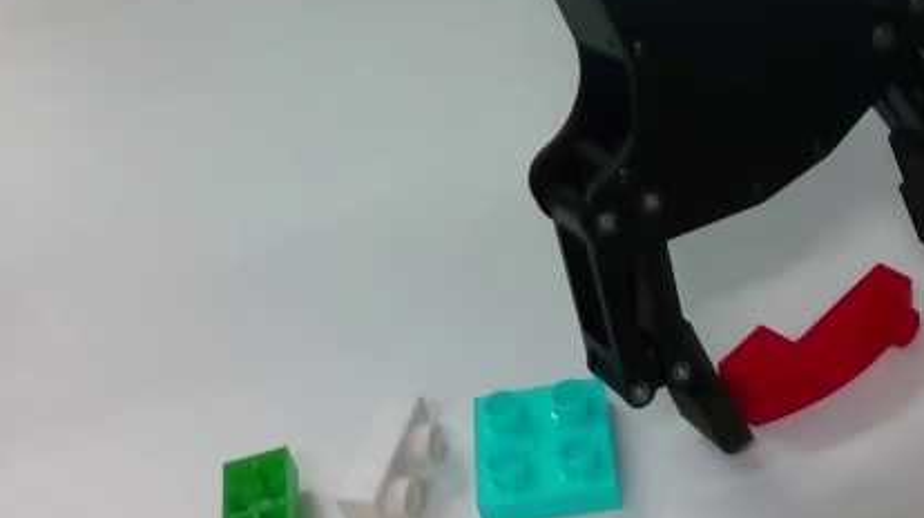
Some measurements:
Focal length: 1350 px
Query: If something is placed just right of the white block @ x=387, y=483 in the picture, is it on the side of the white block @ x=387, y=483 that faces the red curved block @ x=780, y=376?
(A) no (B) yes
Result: B
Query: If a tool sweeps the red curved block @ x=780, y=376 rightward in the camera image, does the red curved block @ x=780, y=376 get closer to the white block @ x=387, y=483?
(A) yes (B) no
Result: B
